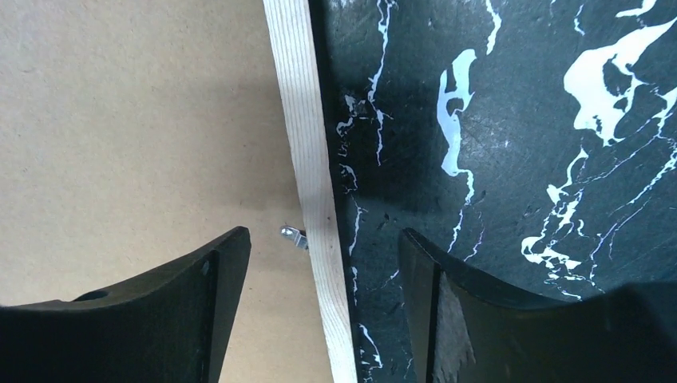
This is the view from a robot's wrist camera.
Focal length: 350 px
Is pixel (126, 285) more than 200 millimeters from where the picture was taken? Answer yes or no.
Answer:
no
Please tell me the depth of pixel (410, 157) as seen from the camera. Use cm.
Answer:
15.3
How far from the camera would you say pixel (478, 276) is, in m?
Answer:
0.090
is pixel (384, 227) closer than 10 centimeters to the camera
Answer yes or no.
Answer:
no
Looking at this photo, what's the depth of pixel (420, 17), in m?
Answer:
0.125
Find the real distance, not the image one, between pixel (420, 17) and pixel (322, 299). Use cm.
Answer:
14.3
